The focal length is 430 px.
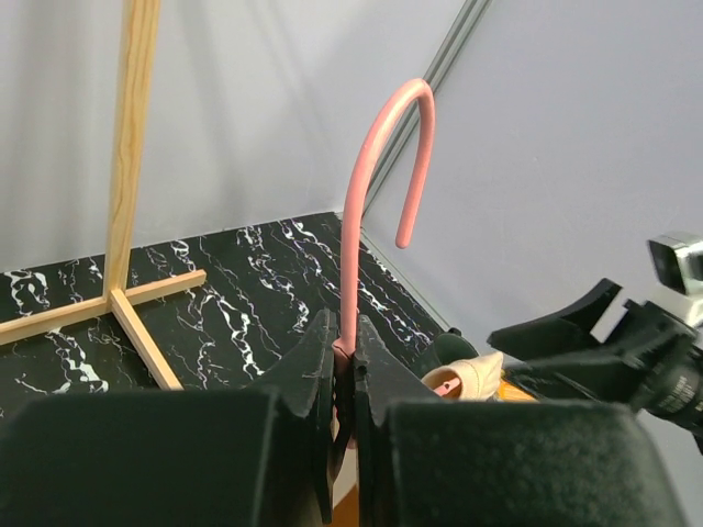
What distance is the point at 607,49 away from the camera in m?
0.653

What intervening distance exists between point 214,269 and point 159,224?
0.109 meters

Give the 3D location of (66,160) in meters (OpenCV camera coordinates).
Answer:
(-0.330, -0.123, 0.488)

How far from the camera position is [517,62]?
0.740m

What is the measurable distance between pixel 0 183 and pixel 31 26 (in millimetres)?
176

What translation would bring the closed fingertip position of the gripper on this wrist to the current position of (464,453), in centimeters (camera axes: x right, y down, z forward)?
(1.2, -0.3, -11.1)

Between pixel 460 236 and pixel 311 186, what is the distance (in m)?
0.323

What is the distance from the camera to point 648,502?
3.0cm

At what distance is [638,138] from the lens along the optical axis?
65.2cm

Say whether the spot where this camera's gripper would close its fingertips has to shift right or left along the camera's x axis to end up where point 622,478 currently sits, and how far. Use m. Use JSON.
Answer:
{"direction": "right", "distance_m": 0.021}

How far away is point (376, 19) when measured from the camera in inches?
25.44

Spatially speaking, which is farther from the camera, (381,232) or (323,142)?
(381,232)

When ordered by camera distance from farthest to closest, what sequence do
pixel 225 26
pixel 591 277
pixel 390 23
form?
pixel 591 277 → pixel 390 23 → pixel 225 26

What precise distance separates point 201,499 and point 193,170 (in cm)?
65.0

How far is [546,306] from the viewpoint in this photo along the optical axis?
2.637 ft

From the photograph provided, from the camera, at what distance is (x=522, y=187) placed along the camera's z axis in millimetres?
783

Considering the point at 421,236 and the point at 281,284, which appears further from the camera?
the point at 421,236

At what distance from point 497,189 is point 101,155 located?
65.3 centimetres

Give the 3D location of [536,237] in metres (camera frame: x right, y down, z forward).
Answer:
(0.339, -0.055, 0.787)

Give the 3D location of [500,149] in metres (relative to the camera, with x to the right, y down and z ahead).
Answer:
(0.274, -0.219, 0.794)

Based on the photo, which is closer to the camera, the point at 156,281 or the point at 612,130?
the point at 156,281

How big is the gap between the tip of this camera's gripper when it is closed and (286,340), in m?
0.531

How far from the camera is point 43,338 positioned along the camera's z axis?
0.507 metres

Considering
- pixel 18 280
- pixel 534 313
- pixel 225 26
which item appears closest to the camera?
pixel 225 26

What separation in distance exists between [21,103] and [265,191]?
1.293 feet

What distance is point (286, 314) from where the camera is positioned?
0.700 metres

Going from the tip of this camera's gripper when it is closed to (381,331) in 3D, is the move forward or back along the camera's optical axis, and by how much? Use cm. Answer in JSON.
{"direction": "back", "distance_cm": 2.9}
